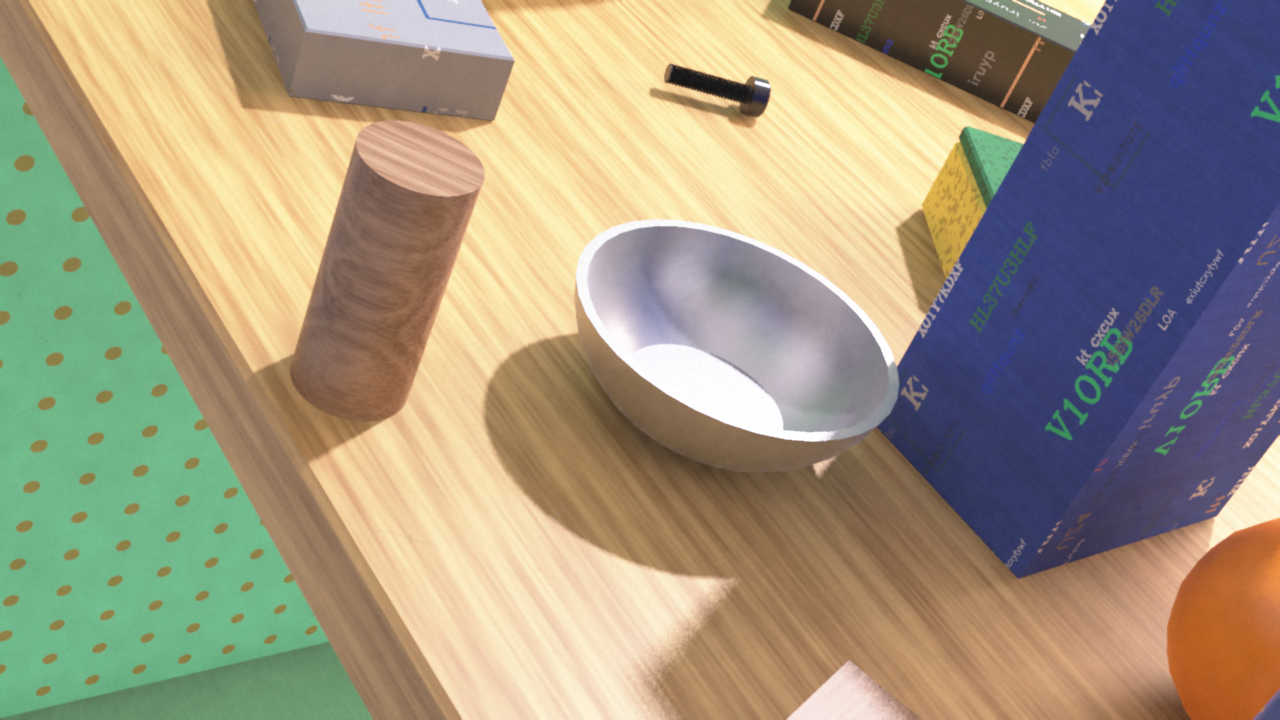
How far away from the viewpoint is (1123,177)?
40.5 centimetres

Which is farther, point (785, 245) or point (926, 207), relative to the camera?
point (926, 207)

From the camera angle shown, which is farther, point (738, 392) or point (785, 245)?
point (785, 245)

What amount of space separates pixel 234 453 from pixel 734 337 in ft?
0.50

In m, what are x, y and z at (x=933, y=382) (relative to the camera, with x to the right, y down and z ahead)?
(0.085, 0.007, 0.461)

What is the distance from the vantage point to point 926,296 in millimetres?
558

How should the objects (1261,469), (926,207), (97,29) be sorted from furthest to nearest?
1. (926,207)
2. (1261,469)
3. (97,29)

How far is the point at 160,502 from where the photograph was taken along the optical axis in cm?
119.1

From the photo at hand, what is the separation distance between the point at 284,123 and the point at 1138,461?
0.28m

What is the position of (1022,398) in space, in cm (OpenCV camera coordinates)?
(10.5, 1.1, 43.7)

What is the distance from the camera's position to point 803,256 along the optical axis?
0.55 m

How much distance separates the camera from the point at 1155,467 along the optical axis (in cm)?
44.7

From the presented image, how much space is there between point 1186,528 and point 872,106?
0.813ft

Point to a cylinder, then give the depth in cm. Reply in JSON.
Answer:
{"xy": [385, 269], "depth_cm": 37.3}

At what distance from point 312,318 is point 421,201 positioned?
1.94 inches

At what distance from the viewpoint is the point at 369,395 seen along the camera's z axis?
396 mm

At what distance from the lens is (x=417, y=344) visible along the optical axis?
0.39 metres

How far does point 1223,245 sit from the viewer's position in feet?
1.26
